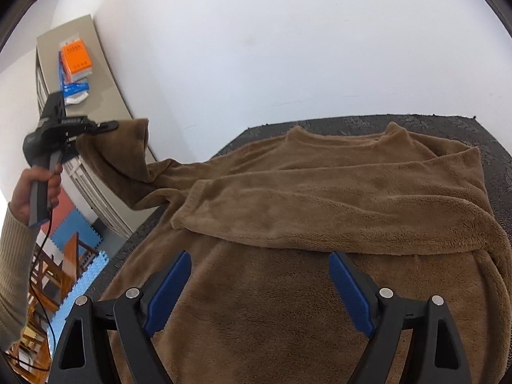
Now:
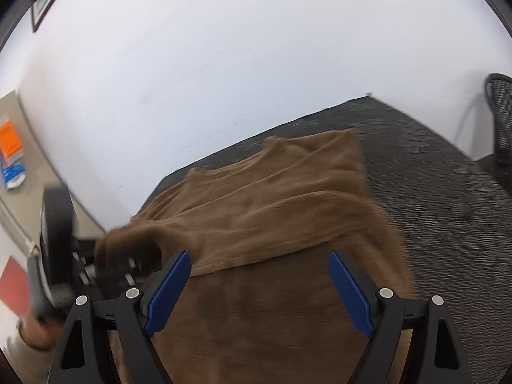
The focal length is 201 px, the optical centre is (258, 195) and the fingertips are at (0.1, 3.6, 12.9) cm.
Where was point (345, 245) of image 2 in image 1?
[472, 261]
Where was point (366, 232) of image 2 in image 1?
[494, 255]
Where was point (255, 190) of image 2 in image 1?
[387, 173]
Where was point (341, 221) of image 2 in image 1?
[478, 237]
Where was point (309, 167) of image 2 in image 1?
[441, 170]
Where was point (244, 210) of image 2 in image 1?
[377, 191]
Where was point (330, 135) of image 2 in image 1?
[455, 145]
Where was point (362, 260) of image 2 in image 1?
[488, 281]
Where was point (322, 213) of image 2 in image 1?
[464, 222]
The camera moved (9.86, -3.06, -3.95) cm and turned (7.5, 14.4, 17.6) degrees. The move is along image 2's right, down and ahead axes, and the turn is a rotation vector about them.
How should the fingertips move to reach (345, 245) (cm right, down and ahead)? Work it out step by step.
In image 1: (472, 261)
Lens distortion: too large to triangulate
Depth by eye ≈ 17.3 cm
Right of the camera ≈ 8.3 cm
Down from the camera ≈ 4.8 cm
From the fingertips = (right, down, depth) − fingertips = (8.3, 4.8, 17.3) − (0.1, 3.6, 12.9) = (8.2, 1.2, 4.4) cm
Between the fingers? no
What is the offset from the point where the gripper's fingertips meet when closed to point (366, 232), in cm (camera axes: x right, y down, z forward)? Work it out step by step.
In image 1: (494, 255)
Lens distortion: too large to triangulate
Depth by eye ≈ 17.0 cm
Right of the camera ≈ 10.3 cm
Down from the camera ≈ 3.5 cm
From the fingertips = (right, down, depth) − fingertips = (10.3, 3.5, 17.0) − (0.1, 3.6, 12.9) = (10.2, -0.1, 4.1) cm
Between the fingers? no
